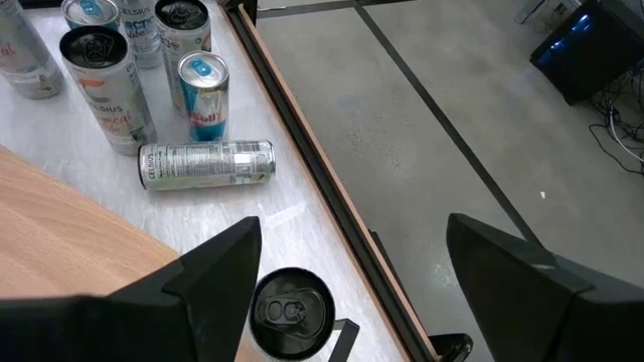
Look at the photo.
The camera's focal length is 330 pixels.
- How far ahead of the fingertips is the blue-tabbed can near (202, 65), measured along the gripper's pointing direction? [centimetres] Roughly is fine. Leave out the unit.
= 27
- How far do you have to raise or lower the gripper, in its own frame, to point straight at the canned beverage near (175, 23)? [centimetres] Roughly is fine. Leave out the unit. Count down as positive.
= -9
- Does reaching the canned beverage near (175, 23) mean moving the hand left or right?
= left
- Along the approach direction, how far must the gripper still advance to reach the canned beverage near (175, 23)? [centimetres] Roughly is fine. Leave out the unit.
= 28
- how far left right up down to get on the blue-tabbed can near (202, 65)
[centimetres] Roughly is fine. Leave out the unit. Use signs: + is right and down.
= -14, -5
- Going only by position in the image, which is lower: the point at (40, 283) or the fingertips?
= the point at (40, 283)
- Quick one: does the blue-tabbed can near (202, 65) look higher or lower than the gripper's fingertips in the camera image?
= higher
